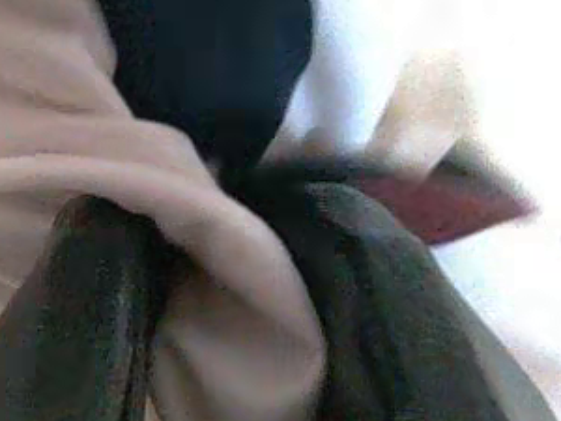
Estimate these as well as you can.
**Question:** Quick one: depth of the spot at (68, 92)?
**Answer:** Its depth is about 3.2 inches.

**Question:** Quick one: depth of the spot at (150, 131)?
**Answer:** Its depth is about 3.2 inches.

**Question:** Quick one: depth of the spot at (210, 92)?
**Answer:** Its depth is about 3.4 inches.

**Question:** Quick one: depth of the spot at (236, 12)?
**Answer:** Its depth is about 3.2 inches.

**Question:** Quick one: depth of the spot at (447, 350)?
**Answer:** Its depth is about 2.6 inches.

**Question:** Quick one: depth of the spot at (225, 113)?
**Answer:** Its depth is about 3.4 inches.

